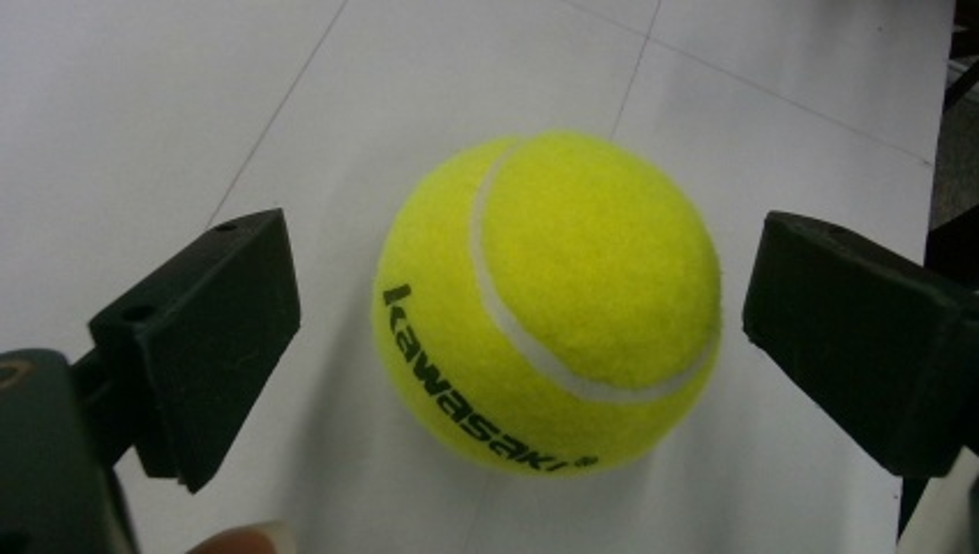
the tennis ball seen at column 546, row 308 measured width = 6.0 centimeters.
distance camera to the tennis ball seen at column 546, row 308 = 7.3 centimeters.
